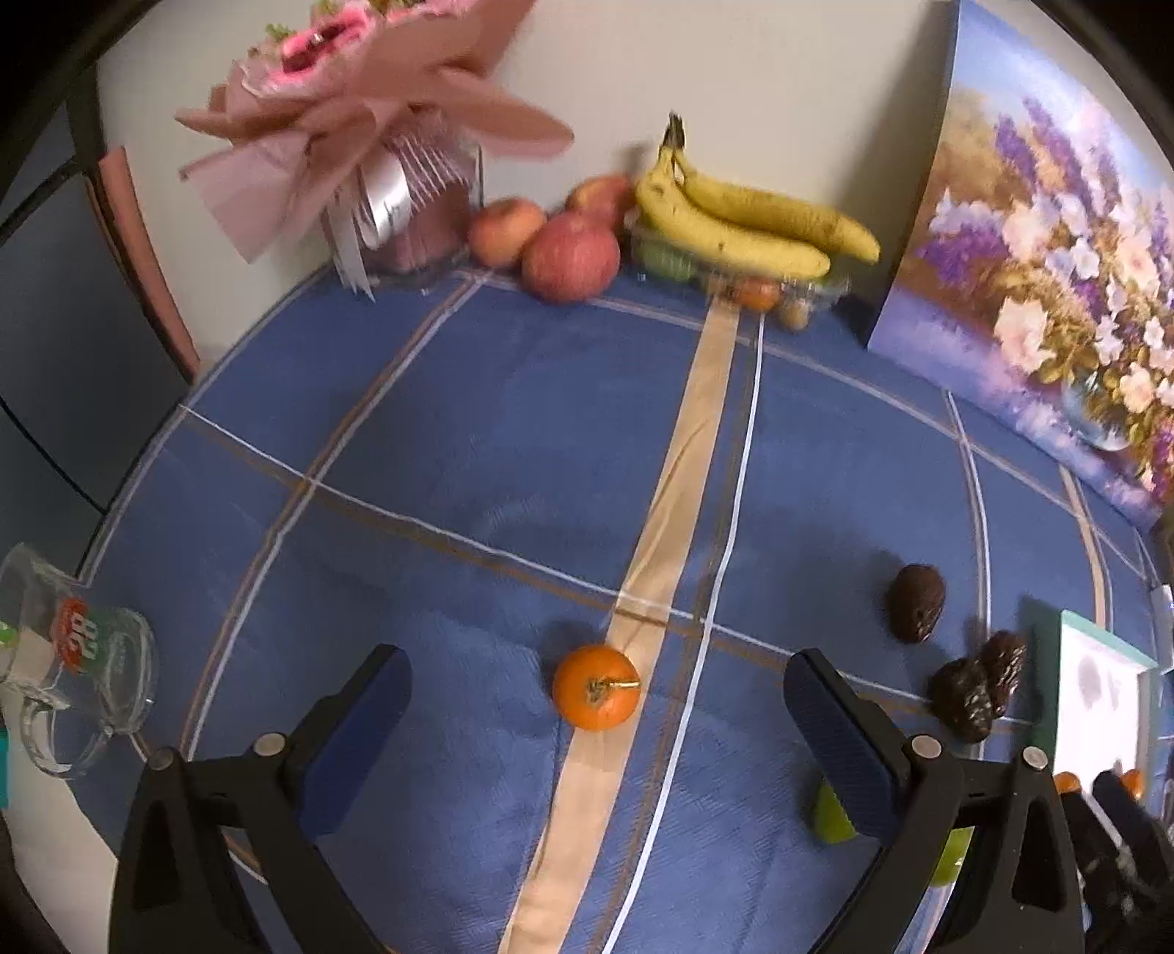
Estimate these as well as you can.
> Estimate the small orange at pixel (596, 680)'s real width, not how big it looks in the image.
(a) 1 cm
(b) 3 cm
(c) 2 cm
(b) 3 cm
